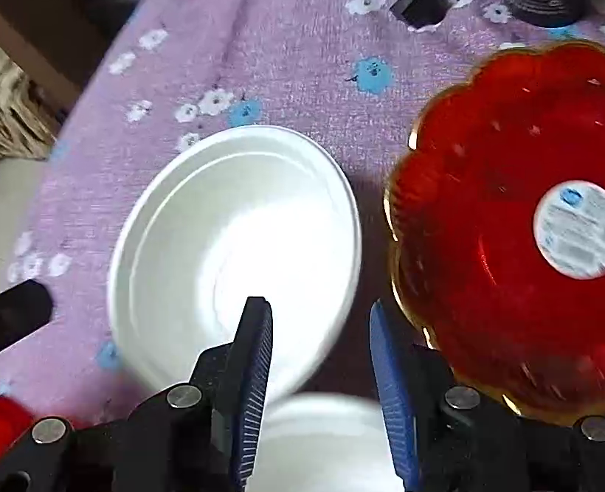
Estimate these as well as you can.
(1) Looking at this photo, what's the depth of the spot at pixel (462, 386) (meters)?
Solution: 0.083 meters
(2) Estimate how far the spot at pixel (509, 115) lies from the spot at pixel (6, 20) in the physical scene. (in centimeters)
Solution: 125.3 centimeters
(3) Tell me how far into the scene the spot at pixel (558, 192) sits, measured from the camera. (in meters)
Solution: 0.182 meters
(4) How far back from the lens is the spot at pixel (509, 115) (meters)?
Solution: 0.186 meters
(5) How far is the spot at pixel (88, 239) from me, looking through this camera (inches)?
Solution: 11.7 inches
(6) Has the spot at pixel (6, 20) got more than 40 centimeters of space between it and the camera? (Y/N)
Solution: Y
